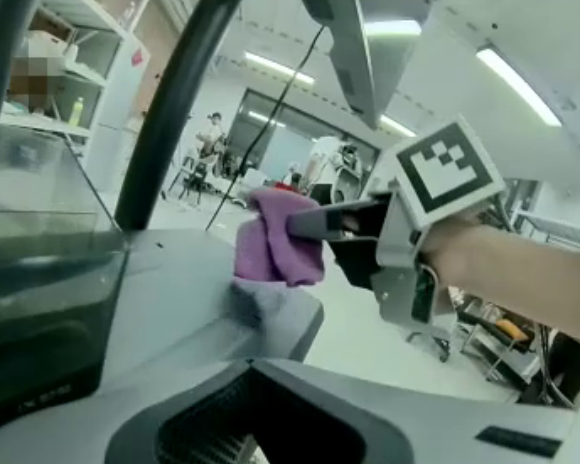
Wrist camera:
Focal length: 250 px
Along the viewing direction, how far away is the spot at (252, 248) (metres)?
0.284 m.
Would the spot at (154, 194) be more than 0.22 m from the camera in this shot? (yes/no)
Yes.
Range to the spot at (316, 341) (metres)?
1.528 m.
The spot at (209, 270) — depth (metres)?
0.286 m.
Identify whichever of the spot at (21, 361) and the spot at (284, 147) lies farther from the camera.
The spot at (284, 147).
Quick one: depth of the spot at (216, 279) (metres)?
0.275 m.
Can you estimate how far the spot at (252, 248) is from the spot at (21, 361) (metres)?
0.237 m.
